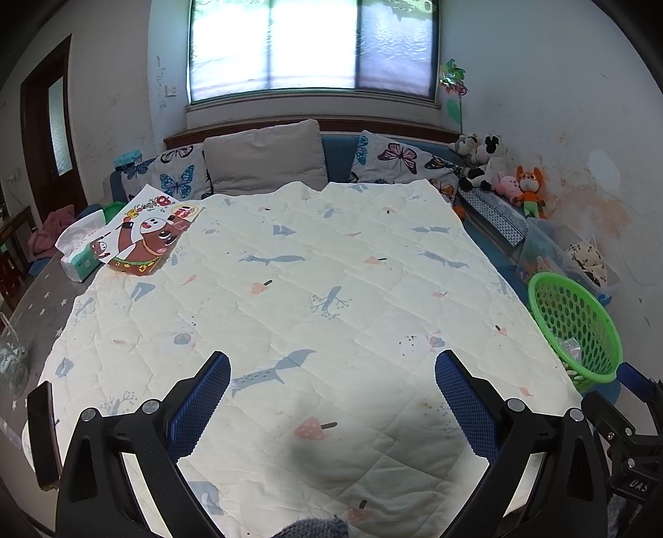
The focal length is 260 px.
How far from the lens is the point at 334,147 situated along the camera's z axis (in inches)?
46.71

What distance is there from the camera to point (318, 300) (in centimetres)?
33.1

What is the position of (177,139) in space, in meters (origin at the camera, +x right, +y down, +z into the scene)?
(-1.013, -0.937, 1.266)

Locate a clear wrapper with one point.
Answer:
[570, 346]

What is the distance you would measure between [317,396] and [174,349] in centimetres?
18.2

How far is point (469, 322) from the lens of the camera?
0.994 feet

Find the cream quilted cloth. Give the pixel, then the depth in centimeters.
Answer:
[290,290], 34.4 centimeters

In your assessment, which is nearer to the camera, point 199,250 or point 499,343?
point 499,343

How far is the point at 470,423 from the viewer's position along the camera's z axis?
0.07 metres

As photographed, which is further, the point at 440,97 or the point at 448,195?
the point at 440,97

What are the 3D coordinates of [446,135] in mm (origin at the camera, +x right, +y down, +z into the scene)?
(800, -1011, 1423)

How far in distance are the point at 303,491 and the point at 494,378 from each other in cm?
23.4

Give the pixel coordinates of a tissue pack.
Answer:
[81, 248]

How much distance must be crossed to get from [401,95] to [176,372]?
7.451ft

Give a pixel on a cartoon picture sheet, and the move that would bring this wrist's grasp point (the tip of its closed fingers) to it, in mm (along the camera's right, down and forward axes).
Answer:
(145, 236), offset (-384, -128, 292)

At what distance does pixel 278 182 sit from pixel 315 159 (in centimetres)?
21.2

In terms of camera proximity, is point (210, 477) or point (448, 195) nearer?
point (210, 477)

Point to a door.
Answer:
[50,133]

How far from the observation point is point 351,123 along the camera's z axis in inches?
54.04

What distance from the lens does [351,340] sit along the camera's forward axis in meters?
0.28

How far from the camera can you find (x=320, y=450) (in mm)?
187

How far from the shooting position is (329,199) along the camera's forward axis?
57.8 cm
